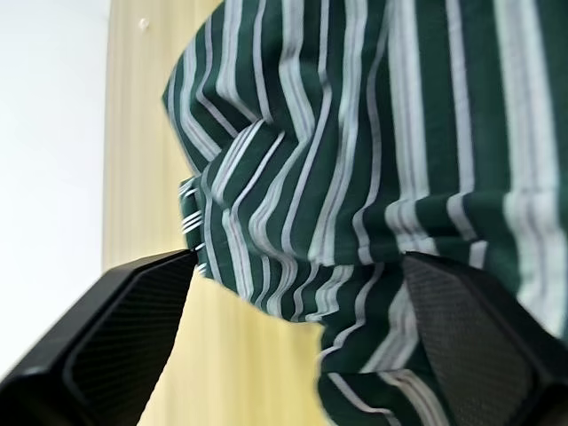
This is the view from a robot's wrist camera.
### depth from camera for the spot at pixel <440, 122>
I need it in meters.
approx. 0.105 m

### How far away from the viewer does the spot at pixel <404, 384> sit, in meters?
approx. 0.105 m

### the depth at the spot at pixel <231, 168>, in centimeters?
approx. 15.4 cm

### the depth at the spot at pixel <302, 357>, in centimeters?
approx. 16.2 cm

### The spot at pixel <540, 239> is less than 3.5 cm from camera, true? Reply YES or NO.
NO

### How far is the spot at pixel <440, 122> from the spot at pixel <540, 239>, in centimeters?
approx. 5.3 cm

